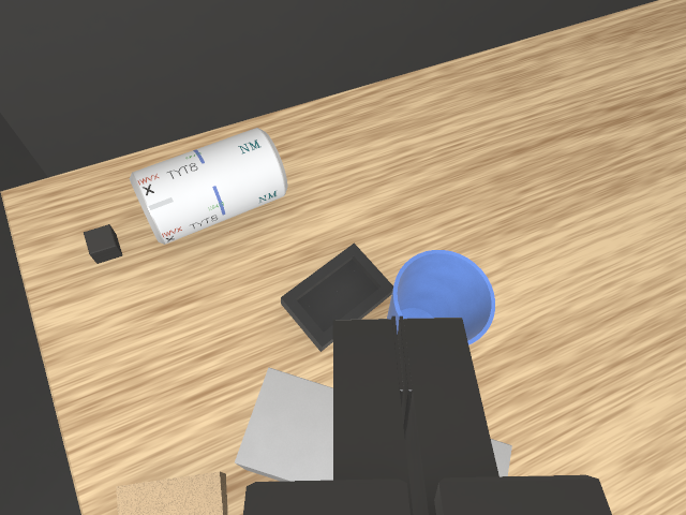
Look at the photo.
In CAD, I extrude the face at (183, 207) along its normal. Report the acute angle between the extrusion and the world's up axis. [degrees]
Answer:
47
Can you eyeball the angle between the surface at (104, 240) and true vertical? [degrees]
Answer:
90
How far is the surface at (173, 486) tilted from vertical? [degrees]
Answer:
71
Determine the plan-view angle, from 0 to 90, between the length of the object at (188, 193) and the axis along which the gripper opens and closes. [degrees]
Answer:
27
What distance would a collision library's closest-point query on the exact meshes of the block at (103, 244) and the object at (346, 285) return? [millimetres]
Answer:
146
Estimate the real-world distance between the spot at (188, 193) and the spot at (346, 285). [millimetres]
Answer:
156
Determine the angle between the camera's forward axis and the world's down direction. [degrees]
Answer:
24
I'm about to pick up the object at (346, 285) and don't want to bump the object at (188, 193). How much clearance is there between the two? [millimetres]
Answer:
74
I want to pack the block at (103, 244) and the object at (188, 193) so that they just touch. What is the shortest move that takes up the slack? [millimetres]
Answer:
30
